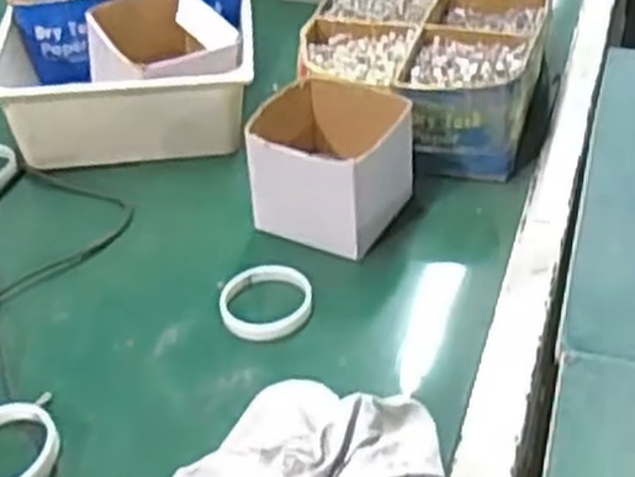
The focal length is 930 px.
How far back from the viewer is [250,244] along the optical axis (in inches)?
37.80

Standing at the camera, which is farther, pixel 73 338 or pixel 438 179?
pixel 438 179

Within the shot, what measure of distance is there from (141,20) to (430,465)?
671 mm

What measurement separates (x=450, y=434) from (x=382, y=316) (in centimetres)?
15.0

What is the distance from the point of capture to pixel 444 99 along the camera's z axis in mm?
976

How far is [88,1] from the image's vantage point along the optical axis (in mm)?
1160

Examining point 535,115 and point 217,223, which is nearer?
point 217,223

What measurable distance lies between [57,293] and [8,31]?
0.38 m

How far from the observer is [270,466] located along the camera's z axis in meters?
0.69

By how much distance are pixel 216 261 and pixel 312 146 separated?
0.587ft

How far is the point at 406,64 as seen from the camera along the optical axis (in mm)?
1038

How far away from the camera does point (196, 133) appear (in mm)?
1081

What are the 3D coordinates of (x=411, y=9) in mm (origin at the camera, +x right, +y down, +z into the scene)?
(113, -279, 1103)

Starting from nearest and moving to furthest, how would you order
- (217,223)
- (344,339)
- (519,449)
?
(519,449) < (344,339) < (217,223)

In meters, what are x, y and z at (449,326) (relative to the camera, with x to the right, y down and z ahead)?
(0.122, 0.080, 0.856)

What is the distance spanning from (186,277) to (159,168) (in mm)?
202

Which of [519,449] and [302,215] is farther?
[302,215]

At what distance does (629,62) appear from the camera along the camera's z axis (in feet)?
3.96

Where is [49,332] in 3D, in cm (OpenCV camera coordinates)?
(-23.4, 8.0, 88.4)

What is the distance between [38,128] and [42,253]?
0.15 metres

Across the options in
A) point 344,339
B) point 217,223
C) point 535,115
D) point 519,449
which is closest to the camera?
point 519,449

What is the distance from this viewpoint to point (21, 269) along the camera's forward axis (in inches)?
38.24

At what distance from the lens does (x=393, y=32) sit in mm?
1080
